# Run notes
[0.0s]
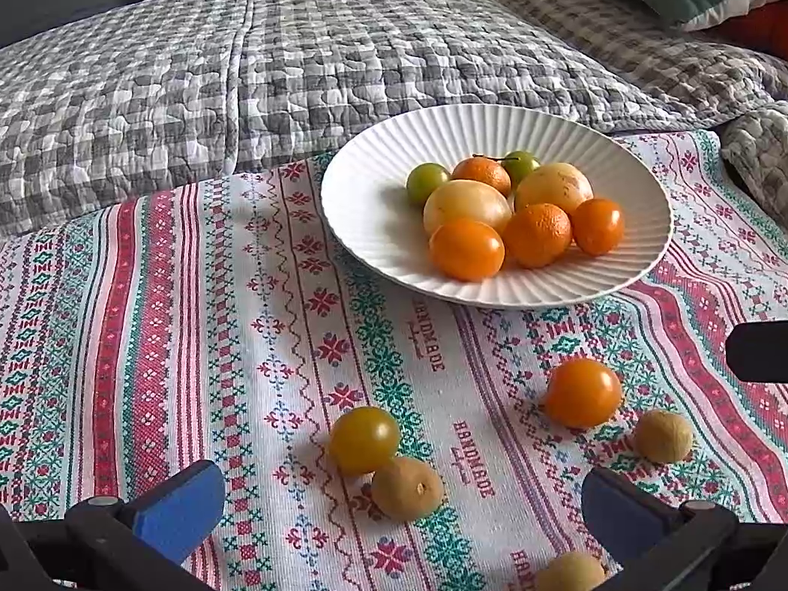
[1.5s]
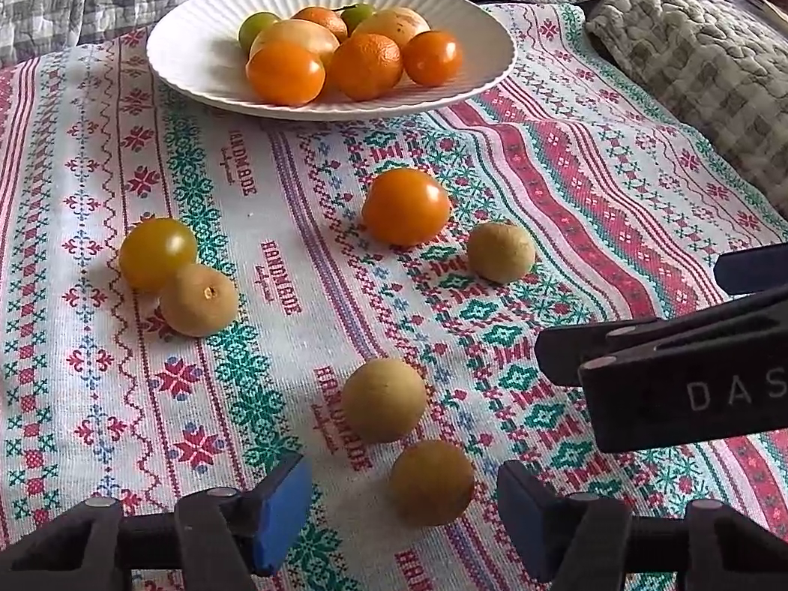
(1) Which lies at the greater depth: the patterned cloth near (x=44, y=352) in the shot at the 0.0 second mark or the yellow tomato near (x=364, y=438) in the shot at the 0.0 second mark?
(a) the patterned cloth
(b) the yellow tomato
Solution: a
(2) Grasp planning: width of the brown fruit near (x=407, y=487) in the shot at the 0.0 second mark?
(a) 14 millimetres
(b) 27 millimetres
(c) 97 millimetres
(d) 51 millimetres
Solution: b
